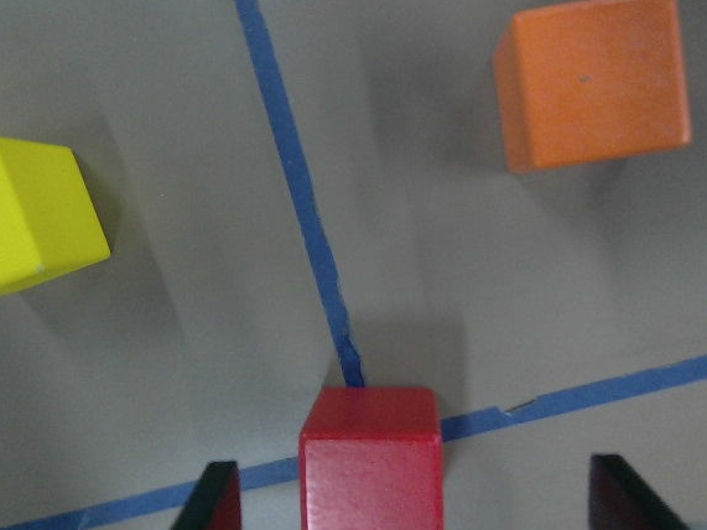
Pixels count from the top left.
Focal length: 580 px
From the camera, how far is pixel (514,338)? No need to be exact. 235 mm
From the camera, how far is pixel (273,458)? No need to be exact. 251 mm
From the camera, how far is pixel (676,427)? No need to be exact. 232 mm
From the camera, how far is pixel (145,129)? No need to be exact. 238 mm
